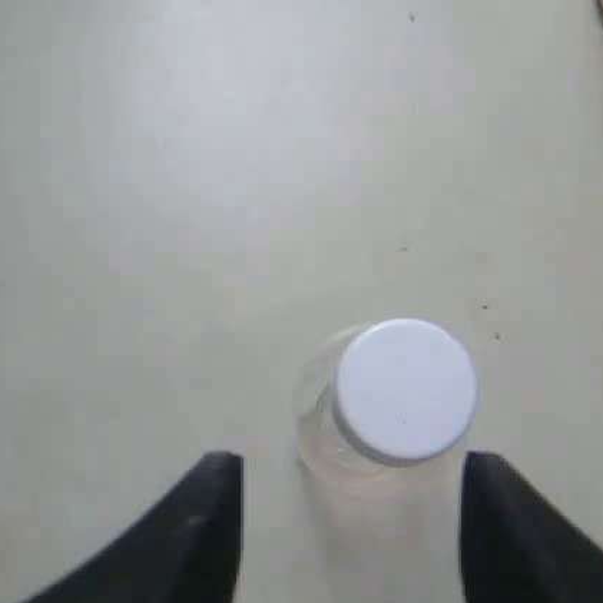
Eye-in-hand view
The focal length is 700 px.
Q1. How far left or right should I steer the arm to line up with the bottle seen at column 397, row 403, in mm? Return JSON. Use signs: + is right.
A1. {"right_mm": 12}

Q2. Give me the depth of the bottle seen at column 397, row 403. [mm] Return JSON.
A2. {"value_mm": 188}

